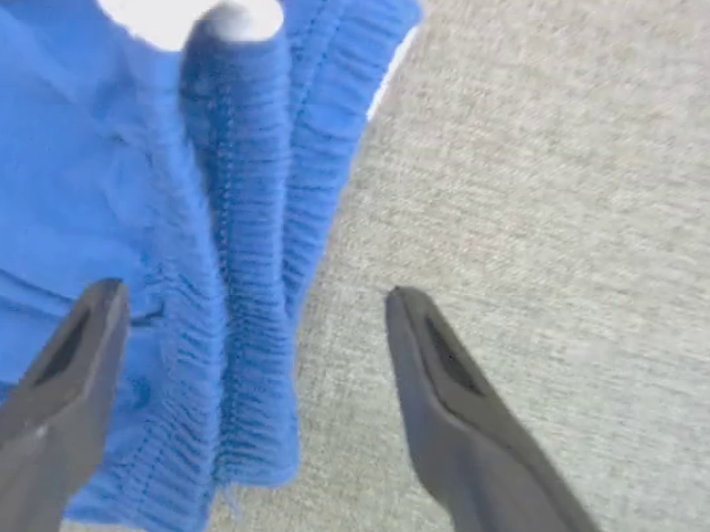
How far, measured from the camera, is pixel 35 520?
2.69 inches

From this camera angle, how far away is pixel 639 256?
148 mm

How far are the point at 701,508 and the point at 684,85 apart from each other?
0.287 feet

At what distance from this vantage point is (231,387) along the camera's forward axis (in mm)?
124

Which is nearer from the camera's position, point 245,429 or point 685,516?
point 245,429

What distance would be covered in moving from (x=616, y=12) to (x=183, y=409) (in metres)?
0.12

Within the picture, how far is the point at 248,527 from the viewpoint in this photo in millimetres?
148

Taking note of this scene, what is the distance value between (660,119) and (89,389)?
12.6cm

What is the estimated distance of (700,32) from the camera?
149mm

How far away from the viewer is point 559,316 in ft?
0.48

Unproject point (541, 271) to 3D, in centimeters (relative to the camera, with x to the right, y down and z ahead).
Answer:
(3.8, 0.1, 14.7)

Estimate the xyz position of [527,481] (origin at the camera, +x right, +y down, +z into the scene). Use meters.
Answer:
(0.018, 0.023, 0.076)

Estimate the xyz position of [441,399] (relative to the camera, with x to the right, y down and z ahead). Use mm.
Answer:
(11, 17, 87)

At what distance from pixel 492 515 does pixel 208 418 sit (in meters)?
0.06

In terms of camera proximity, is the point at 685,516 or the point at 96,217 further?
the point at 685,516

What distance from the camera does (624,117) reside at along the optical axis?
14.8 cm

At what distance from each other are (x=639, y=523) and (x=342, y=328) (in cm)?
7.3

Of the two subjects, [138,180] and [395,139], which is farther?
[395,139]

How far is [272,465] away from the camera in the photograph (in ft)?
0.42

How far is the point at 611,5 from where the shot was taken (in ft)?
0.49

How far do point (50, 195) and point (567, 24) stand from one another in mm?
113
